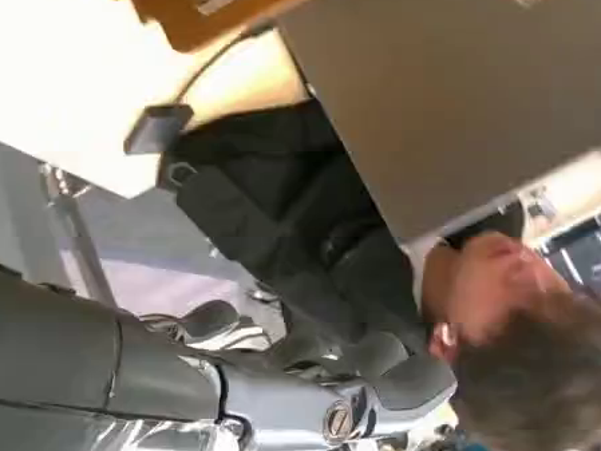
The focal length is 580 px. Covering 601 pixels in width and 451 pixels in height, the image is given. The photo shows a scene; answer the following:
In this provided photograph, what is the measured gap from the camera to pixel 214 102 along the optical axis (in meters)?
0.608

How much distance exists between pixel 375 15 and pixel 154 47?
0.195m

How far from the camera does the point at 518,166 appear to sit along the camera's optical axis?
0.343m

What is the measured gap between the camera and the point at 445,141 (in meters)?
0.363

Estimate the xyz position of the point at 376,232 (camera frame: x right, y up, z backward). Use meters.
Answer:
(0.088, -0.007, -0.669)

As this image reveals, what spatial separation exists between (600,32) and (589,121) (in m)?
0.065

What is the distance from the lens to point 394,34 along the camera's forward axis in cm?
40.1

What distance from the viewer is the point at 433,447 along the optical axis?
7.006ft

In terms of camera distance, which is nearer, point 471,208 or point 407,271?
point 471,208

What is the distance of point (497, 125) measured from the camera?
1.172 feet

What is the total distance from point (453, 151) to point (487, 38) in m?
0.088

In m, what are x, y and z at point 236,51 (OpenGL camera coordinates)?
(-0.061, 0.165, -0.541)

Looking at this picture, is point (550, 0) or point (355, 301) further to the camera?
point (355, 301)

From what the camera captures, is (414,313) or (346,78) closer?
(346,78)

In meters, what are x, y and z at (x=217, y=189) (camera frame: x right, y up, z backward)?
(-0.089, 0.039, -0.622)

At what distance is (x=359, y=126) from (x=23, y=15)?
0.809ft

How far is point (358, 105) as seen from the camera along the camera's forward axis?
0.390 m

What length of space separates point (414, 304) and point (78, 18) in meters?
0.456

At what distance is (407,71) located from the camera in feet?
1.275

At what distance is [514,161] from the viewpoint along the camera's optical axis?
34.5cm

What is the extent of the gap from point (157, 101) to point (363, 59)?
9.59 inches
